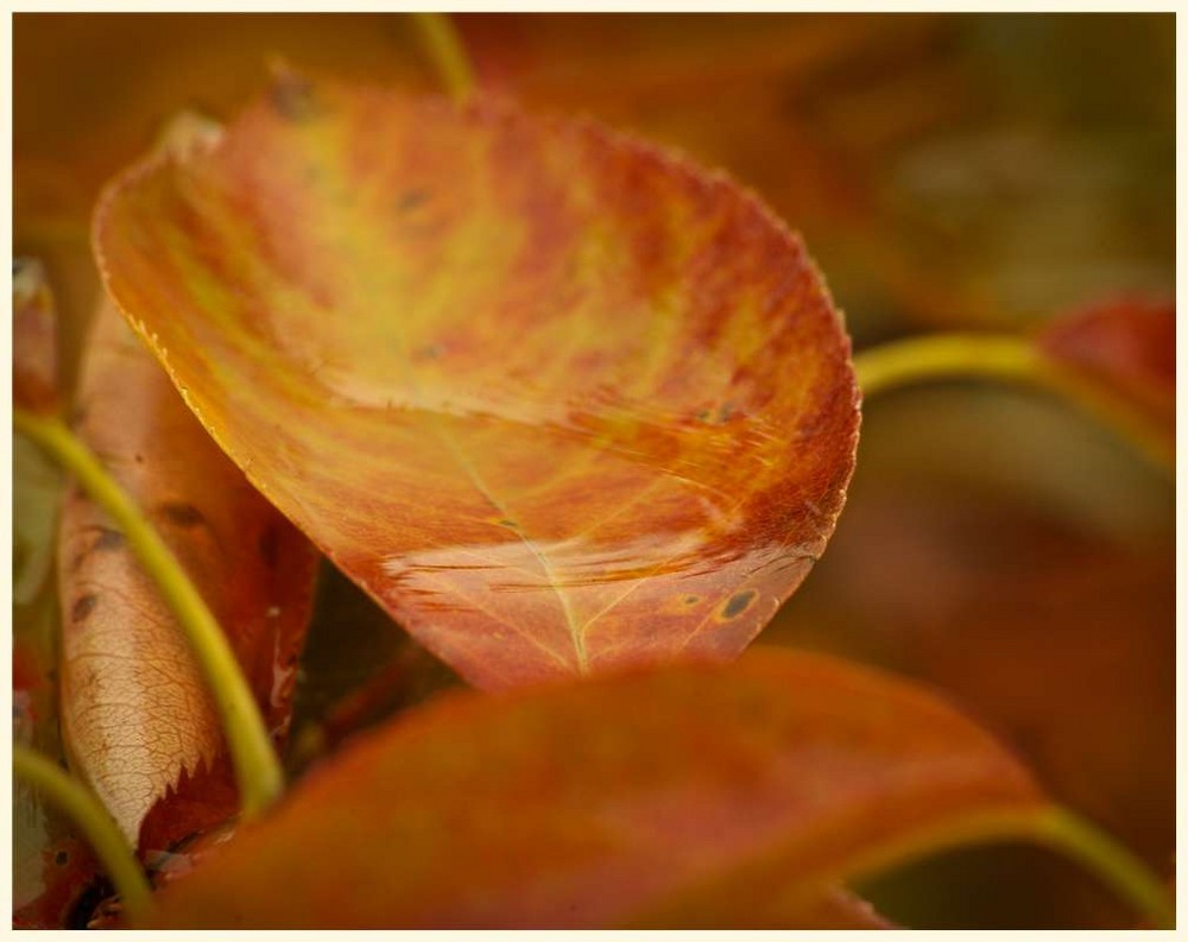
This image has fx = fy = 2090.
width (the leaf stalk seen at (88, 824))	0.002 m
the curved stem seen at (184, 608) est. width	0.002 m
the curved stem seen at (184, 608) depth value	0.134 m
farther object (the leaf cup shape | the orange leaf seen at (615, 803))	The leaf cup shape
